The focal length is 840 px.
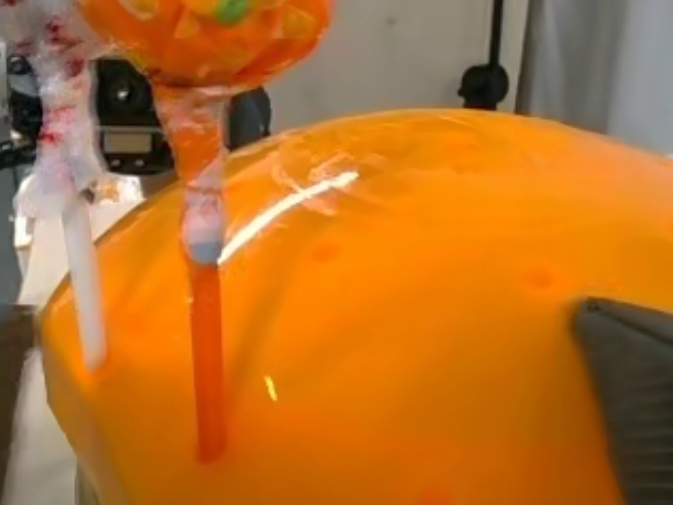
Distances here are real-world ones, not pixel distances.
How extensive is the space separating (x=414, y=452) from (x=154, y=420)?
3.5 cm

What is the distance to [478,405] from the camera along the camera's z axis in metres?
0.106

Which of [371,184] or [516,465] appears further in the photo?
[371,184]

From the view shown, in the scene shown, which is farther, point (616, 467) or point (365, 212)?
point (365, 212)

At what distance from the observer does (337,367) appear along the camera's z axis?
0.358 feet

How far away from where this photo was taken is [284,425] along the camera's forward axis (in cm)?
10.5

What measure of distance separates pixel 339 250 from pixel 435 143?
0.127 ft

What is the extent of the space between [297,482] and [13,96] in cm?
35.4

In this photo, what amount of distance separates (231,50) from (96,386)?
0.053 metres

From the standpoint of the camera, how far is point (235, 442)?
0.106 metres

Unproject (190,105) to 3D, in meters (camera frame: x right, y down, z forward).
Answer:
(-0.017, -0.018, 0.100)

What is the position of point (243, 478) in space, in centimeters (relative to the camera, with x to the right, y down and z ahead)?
(-1.2, 2.8, 10.5)

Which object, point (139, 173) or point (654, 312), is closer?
point (654, 312)

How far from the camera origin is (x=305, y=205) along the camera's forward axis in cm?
13.8

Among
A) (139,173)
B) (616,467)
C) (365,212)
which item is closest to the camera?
(616,467)

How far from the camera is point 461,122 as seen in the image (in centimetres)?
16.7

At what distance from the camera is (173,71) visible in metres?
0.097

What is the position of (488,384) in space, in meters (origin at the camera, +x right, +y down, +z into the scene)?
(0.019, 0.017, 0.107)

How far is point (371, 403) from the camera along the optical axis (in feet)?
0.348

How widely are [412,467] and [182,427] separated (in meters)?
0.030

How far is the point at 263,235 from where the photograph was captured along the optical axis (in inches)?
5.16

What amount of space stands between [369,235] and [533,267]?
0.025 m

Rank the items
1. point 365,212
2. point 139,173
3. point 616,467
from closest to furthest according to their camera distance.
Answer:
point 616,467
point 365,212
point 139,173
